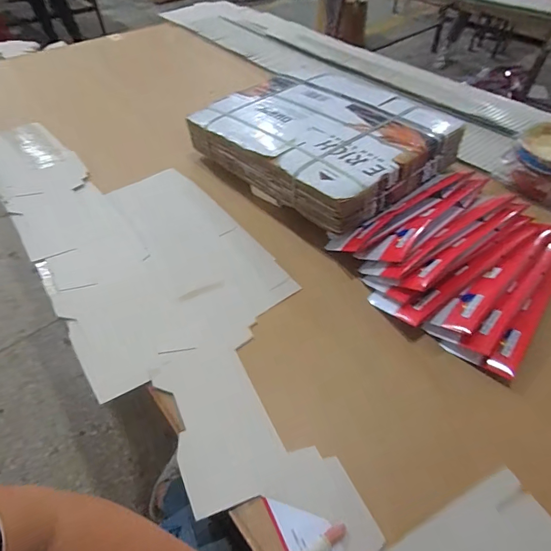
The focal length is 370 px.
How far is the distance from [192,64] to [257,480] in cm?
147.7

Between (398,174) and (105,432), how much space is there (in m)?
1.15

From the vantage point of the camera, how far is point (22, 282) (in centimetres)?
157.5

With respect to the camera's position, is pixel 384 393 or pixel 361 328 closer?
pixel 384 393

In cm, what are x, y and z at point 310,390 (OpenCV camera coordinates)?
(6.3, 20.8, 67.2)

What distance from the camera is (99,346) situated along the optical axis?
1.963 ft

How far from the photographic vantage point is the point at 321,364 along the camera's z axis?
68.3cm

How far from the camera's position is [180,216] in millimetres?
805

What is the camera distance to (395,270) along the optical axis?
2.097ft

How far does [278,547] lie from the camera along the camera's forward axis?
427mm

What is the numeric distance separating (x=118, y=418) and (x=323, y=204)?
1.00 meters

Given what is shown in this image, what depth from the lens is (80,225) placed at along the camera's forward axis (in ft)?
2.60

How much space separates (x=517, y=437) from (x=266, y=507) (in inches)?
13.57

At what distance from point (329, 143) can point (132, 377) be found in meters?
0.58

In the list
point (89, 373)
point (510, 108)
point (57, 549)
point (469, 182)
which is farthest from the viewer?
point (510, 108)

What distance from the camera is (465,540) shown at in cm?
44.4

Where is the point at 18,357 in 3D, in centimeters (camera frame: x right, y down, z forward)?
(-91.9, 29.4, 132.5)

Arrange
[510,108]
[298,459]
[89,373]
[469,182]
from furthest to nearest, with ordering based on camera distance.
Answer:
1. [510,108]
2. [469,182]
3. [89,373]
4. [298,459]

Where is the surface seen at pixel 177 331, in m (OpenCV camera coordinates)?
(-0.164, 0.093, 0.619)

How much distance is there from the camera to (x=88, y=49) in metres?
1.44

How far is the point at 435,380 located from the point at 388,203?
366 millimetres

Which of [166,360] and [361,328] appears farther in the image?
[361,328]
